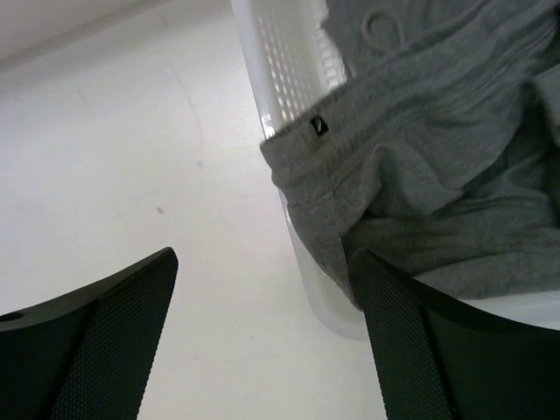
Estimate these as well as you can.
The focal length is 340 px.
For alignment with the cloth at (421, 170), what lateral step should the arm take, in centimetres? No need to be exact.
right 10 centimetres

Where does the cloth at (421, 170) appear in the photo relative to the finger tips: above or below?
above

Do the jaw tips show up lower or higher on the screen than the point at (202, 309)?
higher

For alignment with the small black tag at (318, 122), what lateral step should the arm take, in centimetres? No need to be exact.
right 3 centimetres

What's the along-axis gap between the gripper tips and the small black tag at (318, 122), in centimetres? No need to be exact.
12 centimetres

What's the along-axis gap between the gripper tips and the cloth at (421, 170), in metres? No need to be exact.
0.09 metres

